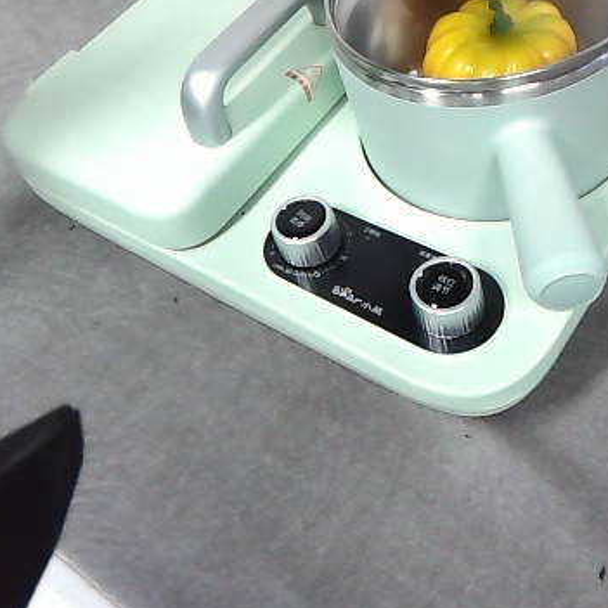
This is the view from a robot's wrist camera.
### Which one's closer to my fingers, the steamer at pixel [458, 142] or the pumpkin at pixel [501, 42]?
steamer

